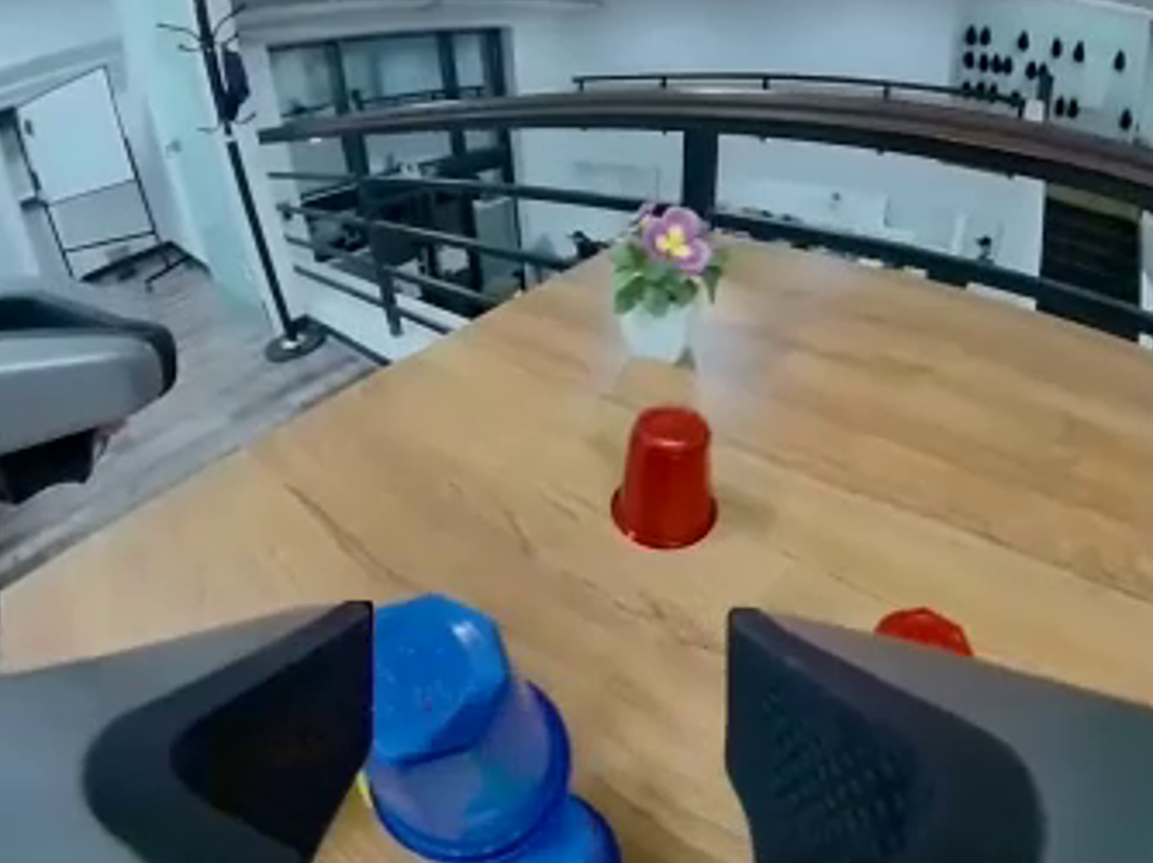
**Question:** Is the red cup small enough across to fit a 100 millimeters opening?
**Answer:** yes

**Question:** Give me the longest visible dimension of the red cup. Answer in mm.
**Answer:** roughly 95 millimeters

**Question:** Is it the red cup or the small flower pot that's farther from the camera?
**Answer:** the small flower pot

